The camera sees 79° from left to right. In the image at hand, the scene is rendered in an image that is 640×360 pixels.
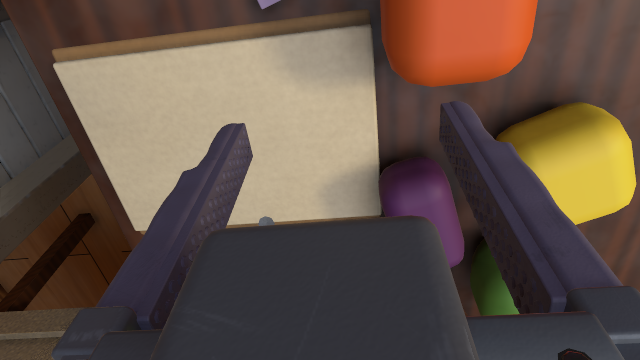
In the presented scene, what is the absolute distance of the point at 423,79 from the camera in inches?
9.72

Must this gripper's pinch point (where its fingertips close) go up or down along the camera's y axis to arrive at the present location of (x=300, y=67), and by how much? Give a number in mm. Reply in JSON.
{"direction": "up", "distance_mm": 68}

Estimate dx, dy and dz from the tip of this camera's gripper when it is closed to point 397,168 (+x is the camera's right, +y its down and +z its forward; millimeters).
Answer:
(57, 11, 170)

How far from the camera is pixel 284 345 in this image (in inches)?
1.43

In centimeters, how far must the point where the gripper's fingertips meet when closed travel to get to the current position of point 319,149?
18.0

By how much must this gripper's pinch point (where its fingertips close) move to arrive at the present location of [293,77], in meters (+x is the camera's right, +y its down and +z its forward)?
(-0.031, -0.061, 0.145)

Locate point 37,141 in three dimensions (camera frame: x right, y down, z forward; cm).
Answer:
(-58.0, -7.9, 80.3)

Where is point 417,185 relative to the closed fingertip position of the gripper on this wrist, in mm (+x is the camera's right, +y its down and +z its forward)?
(69, 25, 148)

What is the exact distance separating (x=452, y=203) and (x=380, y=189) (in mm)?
61

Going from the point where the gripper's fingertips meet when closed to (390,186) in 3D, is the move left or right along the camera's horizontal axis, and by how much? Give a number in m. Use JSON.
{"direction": "right", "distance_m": 0.049}

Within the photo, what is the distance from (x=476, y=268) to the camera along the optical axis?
0.38 meters

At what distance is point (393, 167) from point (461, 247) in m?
0.10

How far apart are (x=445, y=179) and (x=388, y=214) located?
5.5cm

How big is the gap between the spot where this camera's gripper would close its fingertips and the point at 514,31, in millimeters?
133

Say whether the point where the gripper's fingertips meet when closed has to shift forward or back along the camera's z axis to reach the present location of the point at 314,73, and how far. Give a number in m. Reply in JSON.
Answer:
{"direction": "forward", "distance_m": 0.143}

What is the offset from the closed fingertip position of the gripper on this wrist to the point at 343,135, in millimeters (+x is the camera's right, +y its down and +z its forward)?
(11, -18, 171)

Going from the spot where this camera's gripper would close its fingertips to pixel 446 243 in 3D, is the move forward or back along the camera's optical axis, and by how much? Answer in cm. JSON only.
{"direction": "forward", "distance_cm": 17.1}

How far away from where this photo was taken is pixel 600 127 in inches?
10.86

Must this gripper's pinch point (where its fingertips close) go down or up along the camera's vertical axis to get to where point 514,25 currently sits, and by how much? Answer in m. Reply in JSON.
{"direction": "up", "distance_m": 0.067}

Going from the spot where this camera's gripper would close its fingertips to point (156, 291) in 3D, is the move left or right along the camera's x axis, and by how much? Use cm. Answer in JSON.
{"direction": "left", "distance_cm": 4.7}
